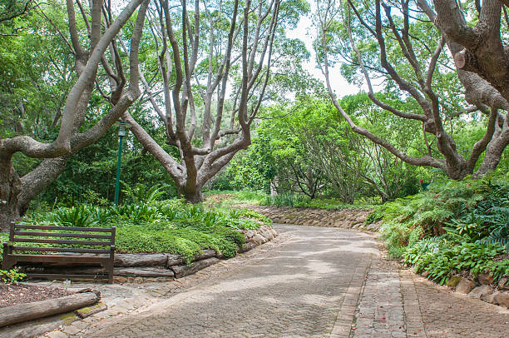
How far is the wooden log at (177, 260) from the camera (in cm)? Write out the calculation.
Endpoints: (166, 264), (185, 260)
True size ≈ 32.0 cm
Apparent size = sqrt((185 - 166)^2 + (264 - 260)^2) = 19 px
Focal length ≈ 370 px
Distance from the camera = focal length * true size / apparent size = 370 * 32.0 / 19 = 623.2 cm
